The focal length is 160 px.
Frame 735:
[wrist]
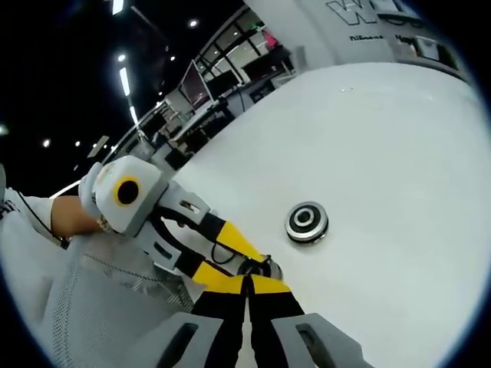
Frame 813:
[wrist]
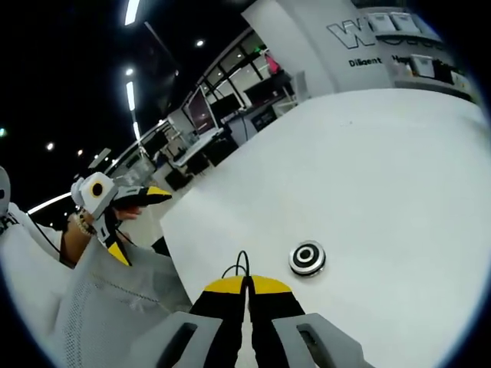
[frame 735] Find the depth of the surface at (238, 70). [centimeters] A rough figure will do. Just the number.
326
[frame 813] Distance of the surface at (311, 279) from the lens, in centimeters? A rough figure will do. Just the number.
15
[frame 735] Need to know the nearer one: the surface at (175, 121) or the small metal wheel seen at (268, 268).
small metal wheel seen at (268, 268)
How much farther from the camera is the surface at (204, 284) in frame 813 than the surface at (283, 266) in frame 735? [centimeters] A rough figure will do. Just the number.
8
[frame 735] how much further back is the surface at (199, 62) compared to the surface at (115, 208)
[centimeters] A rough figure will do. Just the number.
336
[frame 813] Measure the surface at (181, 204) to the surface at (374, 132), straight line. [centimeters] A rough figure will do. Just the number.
64
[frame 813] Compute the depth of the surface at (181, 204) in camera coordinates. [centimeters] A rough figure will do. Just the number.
55
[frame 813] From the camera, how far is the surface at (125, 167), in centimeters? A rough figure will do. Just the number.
425
